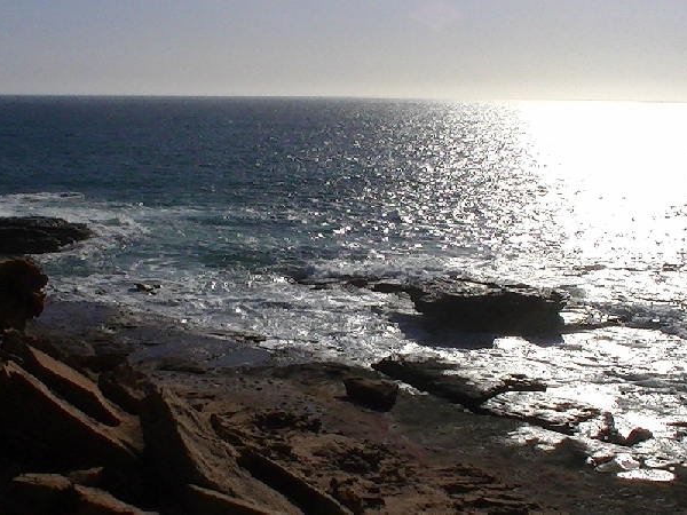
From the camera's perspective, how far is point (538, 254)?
43.8 metres

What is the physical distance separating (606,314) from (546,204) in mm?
34624

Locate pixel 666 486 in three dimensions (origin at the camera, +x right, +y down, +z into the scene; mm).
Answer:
(7371, 5235, 17500)

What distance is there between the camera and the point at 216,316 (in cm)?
2955

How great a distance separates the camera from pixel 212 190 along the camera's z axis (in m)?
66.2

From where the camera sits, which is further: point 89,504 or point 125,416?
point 125,416

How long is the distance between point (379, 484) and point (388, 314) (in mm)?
14681

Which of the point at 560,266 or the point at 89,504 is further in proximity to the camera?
the point at 560,266

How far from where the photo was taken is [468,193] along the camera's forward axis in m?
70.2

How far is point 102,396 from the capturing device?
39.4 ft

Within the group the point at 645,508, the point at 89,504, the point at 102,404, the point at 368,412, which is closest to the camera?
the point at 89,504

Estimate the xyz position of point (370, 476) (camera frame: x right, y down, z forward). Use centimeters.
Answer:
(58, 477, 1655)

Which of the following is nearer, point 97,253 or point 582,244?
point 97,253

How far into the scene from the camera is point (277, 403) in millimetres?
20699

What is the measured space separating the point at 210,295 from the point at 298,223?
1929 centimetres

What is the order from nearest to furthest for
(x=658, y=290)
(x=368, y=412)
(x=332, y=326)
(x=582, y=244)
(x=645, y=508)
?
(x=645, y=508), (x=368, y=412), (x=332, y=326), (x=658, y=290), (x=582, y=244)

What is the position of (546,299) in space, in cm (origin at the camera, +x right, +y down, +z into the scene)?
(784, 161, 2951)

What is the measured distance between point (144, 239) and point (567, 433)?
2924cm

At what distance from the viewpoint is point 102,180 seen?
228 ft

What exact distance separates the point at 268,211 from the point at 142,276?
21.9 meters

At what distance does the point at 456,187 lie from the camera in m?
75.4

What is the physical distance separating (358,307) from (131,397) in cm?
1943

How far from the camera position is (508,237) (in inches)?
1914
